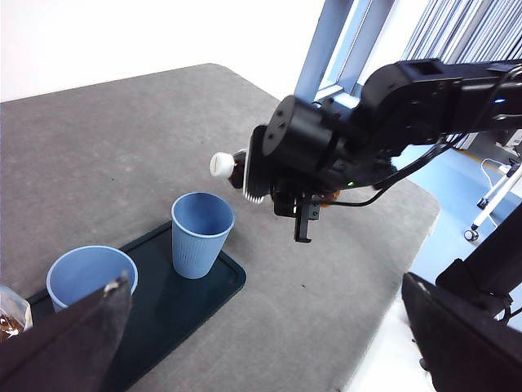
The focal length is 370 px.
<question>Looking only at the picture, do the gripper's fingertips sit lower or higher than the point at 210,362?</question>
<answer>higher</answer>
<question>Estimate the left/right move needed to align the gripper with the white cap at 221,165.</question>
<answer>left by 5.6 cm</answer>
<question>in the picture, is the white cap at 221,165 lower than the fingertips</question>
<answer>no</answer>
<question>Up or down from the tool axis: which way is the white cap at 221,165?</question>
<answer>down</answer>
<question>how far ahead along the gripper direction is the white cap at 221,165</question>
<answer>about 32.4 cm</answer>
